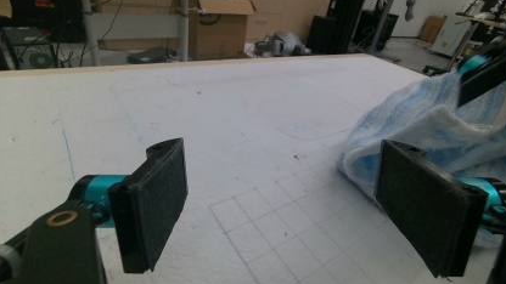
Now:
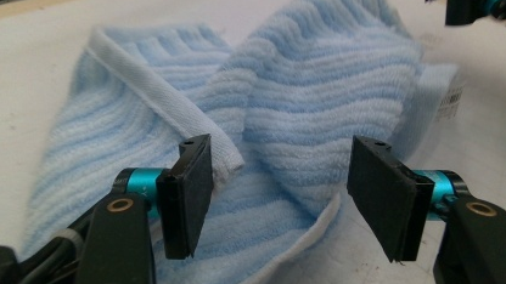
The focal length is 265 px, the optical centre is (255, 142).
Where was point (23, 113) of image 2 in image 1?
[246, 100]
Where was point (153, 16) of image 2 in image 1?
[297, 76]
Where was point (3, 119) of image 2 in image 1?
[238, 100]
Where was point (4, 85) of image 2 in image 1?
[234, 88]
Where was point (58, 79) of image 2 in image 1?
[257, 91]
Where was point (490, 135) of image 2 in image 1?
out of view
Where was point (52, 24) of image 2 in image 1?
[247, 70]
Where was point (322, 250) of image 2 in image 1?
hidden
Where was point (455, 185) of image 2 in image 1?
on the gripper
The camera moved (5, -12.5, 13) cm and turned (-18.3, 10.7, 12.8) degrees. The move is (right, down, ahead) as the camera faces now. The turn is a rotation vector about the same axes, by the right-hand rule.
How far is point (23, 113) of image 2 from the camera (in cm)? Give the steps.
Match in image 1: (246, 100)
Lens distortion: small
Without the rotation = (246, 100) rotated by (18.3, -10.7, -12.8) degrees = (171, 13)
Disparity in x = 171 - 23 = 148 px
Pixels from centre = 171 - 255 = -84 px
Depth = (focal length * move right - pixels from centre * move ahead) / disparity = (265 * 5 - (-84) * 13) / 148 = (1325 - (-1092)) / 148 = 2417 / 148 = 16.3 cm
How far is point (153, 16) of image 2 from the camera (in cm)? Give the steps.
Match in image 1: (297, 76)
Lens distortion: small
Without the rotation = (297, 76) rotated by (18.3, -10.7, -12.8) degrees = (221, -27)
Disparity in x = 221 - 153 = 68 px
Pixels from centre = 221 - 255 = -34 px
Depth = (focal length * move right - pixels from centre * move ahead) / disparity = (265 * 5 - (-34) * 13) / 68 = (1325 - (-442)) / 68 = 1767 / 68 = 26.0 cm
